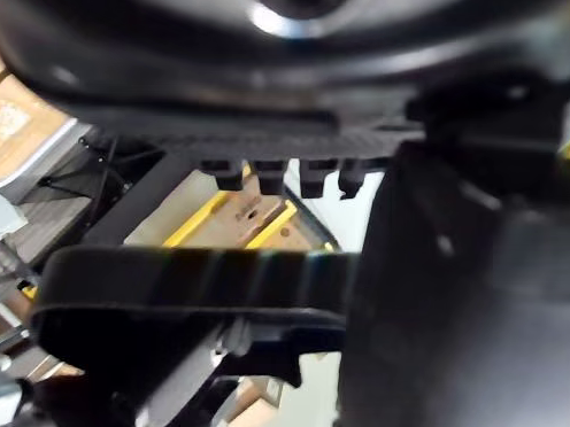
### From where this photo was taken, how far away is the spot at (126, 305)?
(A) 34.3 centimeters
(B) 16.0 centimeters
B

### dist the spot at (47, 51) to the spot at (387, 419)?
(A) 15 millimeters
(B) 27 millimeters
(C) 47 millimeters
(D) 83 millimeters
D

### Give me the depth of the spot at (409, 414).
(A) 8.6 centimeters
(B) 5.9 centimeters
B

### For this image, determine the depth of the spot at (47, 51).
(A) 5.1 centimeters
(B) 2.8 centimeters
A

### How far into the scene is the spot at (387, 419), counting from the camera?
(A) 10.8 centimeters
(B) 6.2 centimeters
B

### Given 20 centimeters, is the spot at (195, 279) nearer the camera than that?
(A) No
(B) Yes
B

